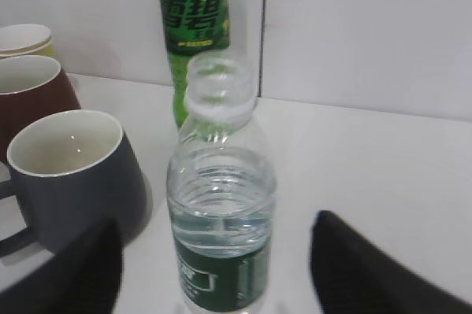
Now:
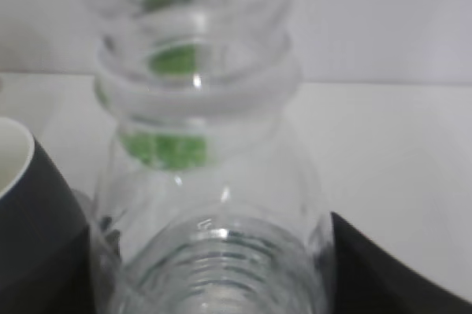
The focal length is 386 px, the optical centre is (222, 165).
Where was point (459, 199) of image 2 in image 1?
[411, 193]
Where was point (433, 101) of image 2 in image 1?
[413, 122]
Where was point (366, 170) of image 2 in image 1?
[347, 168]
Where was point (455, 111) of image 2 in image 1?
[429, 131]
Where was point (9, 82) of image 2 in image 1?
[88, 84]
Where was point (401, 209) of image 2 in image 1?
[366, 197]
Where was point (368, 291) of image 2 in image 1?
on the gripper
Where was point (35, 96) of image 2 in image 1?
[108, 96]
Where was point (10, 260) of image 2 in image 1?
[105, 192]
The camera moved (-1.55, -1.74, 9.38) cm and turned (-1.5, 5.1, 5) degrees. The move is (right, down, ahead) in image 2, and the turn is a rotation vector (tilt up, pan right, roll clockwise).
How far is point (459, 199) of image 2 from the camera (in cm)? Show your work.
Match in image 1: (411, 193)
Lens distortion: small
Corrected for the turn = (411, 193) rotated by (1.5, -5.1, -5) degrees = (371, 168)
Shift in x = 371 - 459 = -88 px
Pixels from centre = 371 - 222 = 149 px
Depth = (focal length * move right - pixels from centre * move ahead) / shift = (386 * (-1.55) - 149 * 9.38) / (-88) = (-598.3 - 1397.62) / (-88) = -1995.92 / (-88) = 22.7 cm
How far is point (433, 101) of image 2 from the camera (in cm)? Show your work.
Match in image 1: (413, 122)
Lens distortion: small
Corrected for the turn = (413, 122) rotated by (1.5, -5.1, -5) degrees = (368, 99)
Shift in x = 368 - 433 = -65 px
Pixels from centre = 368 - 222 = 146 px
Depth = (focal length * move right - pixels from centre * move ahead) / shift = (386 * (-1.55) - 146 * 9.38) / (-65) = (-598.3 - 1369.48) / (-65) = -1967.78 / (-65) = 30.3 cm
